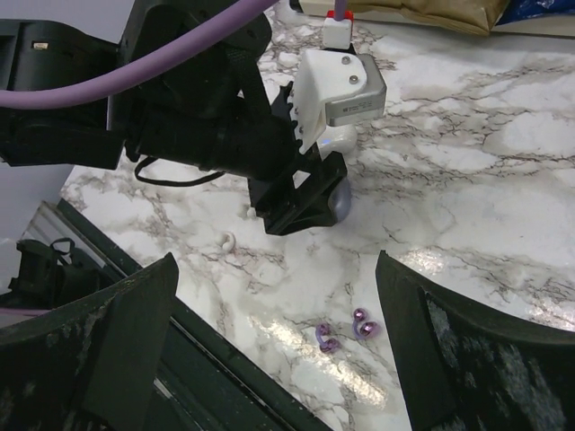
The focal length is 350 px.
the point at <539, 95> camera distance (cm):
33.1
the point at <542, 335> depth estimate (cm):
6.4
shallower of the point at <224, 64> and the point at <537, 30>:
point at <224, 64>
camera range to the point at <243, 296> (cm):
42.0
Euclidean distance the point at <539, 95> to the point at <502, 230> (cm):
13.7
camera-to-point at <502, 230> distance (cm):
31.2
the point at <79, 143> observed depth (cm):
20.6
